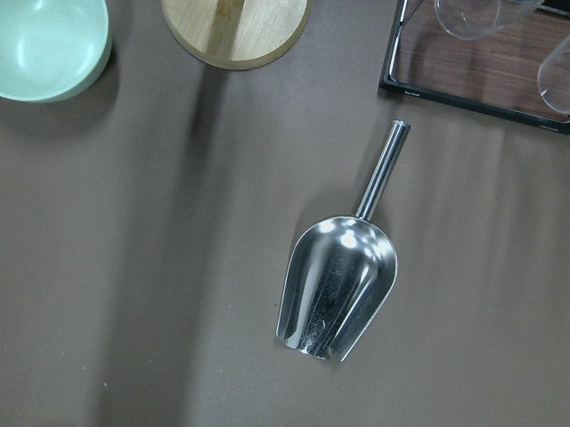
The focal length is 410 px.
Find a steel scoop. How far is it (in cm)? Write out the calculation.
Pixel: (338, 285)
Endpoints: (322, 220), (397, 264)
Apparent size = √((397 - 322)² + (264 - 220)²) = 87 px
Actual size ≈ 7.9 cm
Distance = focal length · actual size / apparent size = 410 · 7.9 / 87 = 37.2 cm
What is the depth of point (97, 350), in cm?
40.2
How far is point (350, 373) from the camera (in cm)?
41.5
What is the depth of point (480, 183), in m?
0.424
